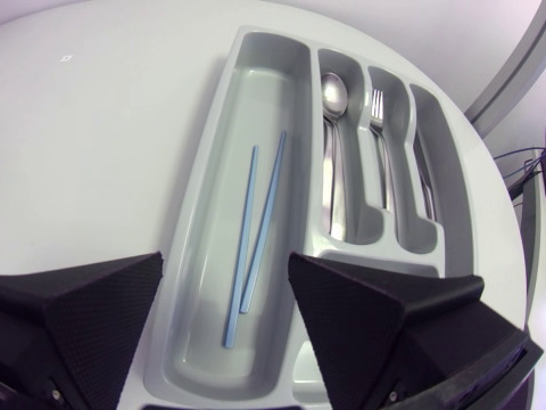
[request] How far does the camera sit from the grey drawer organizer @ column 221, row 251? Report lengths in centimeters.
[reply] ~19.6 cm
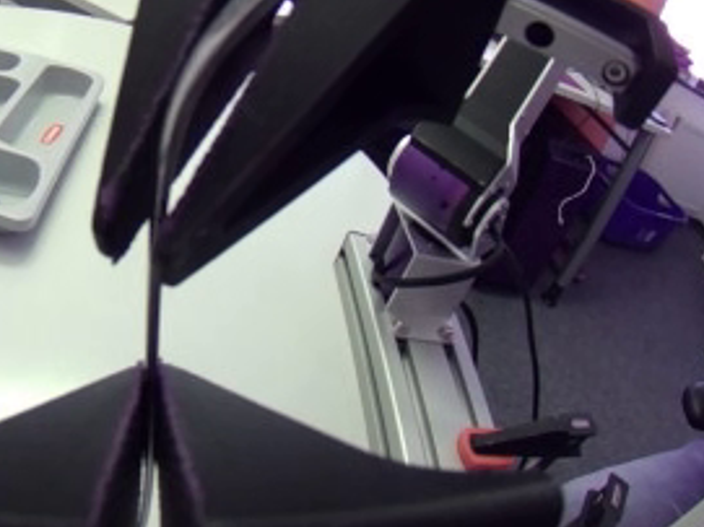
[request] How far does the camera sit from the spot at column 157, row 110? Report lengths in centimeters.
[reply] ~7.4 cm
